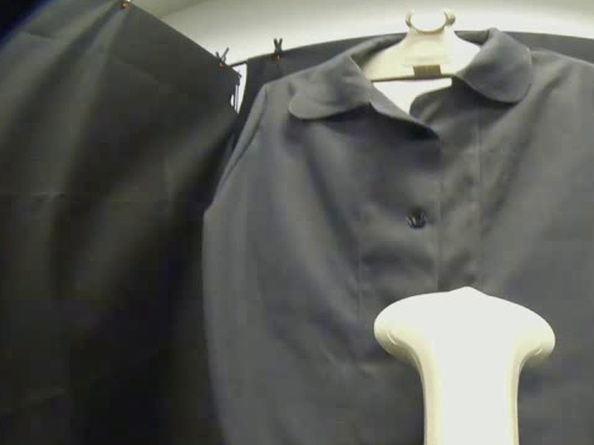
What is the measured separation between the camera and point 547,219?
30.5 centimetres

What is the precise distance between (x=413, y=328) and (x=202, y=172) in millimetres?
1247

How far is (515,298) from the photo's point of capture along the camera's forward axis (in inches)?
11.51

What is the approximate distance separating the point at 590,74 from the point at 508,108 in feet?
0.426

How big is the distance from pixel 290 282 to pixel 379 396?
0.147 metres

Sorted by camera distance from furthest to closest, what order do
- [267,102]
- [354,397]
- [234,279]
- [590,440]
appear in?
[267,102] > [234,279] > [354,397] > [590,440]

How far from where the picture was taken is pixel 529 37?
111.0cm

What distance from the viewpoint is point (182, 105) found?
1286 millimetres

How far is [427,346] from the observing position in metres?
0.136

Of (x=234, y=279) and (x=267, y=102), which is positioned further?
(x=267, y=102)

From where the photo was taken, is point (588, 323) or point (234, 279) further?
point (234, 279)

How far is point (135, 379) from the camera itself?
90.5 cm

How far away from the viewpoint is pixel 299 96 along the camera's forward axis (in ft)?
1.534

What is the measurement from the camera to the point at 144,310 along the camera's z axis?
0.988m

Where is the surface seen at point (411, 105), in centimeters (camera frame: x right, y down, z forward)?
(10.6, -14.6, 40.4)

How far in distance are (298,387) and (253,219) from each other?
0.195 m

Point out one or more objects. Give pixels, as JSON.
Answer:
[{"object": "white hanger", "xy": [424, 52]}, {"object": "dark grey buttoned shirt", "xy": [440, 284]}]

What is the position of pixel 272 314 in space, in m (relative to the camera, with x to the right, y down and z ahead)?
(-0.026, 0.097, 0.381)
